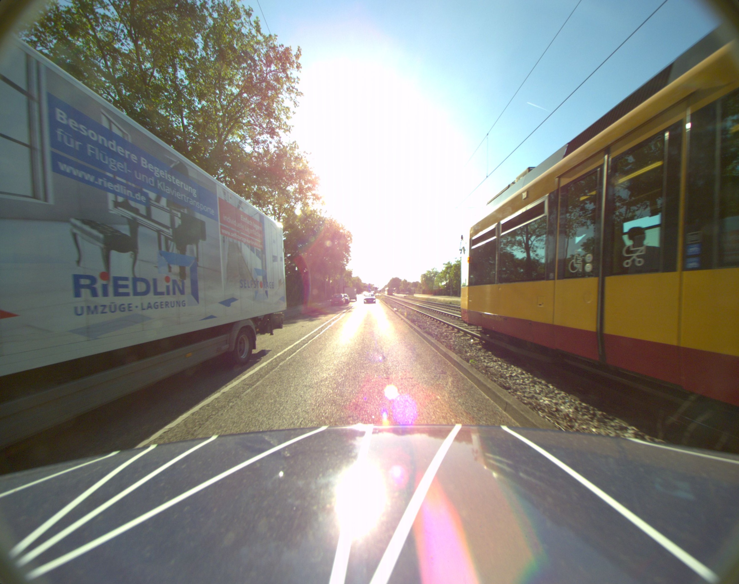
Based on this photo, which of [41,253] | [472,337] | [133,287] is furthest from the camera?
[472,337]

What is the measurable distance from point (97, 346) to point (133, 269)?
933 mm

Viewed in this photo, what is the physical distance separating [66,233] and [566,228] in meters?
5.72

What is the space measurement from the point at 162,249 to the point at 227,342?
87.9 inches

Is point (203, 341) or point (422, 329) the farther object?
point (422, 329)

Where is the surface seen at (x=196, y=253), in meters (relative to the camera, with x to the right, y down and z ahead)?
(-2.86, -0.67, 4.25)

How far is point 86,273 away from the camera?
8.50 ft

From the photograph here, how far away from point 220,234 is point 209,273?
0.90 m

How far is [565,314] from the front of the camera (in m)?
3.54

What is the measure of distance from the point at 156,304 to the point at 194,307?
2.42ft

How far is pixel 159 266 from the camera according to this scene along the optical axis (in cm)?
350

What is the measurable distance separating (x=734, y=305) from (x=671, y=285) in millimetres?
436

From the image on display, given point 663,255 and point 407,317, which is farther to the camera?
point 407,317

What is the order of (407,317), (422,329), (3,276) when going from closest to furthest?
(3,276)
(422,329)
(407,317)

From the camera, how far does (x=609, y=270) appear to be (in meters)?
2.91

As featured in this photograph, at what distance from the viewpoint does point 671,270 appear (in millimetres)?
2288

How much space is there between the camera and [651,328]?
2.45 meters

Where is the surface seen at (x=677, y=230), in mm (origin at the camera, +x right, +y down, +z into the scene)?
(2647, -552, 2238)

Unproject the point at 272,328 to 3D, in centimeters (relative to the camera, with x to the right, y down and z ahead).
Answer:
(-312, 108, 825)

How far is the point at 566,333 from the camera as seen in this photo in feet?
11.5

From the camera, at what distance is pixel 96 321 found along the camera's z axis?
8.74 feet

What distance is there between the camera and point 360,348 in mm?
7810
